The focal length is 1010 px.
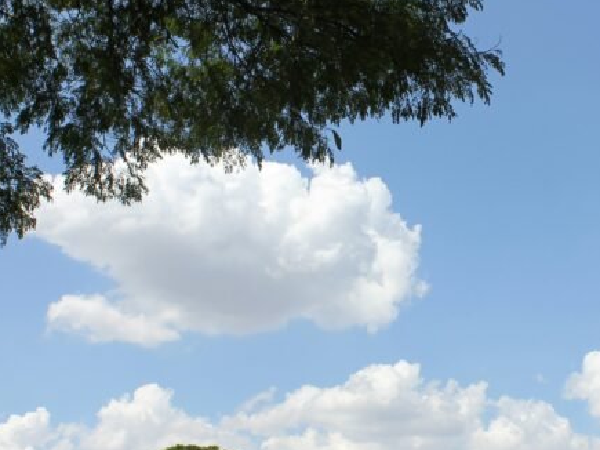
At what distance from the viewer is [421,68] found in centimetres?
580

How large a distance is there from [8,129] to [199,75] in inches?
54.2

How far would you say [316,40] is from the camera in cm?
591

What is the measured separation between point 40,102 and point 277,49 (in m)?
1.76

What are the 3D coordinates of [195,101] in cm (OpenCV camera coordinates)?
(-69, -83, 695)

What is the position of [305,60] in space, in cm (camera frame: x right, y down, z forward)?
(4, -99, 607)

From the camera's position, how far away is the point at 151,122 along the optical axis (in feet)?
23.1

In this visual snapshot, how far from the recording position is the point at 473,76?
19.2ft

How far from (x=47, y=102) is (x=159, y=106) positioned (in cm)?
71

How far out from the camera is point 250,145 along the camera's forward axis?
265 inches

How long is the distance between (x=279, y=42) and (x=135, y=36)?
1135 mm

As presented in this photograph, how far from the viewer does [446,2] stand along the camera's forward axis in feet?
19.3

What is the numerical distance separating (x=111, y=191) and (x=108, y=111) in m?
0.55

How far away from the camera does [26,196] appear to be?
731 cm

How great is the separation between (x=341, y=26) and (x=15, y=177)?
109 inches

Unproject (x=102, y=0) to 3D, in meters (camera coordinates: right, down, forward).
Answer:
(-1.27, -1.48, 6.90)

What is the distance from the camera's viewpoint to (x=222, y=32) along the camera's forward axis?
655 cm

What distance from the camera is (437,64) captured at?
19.1 ft
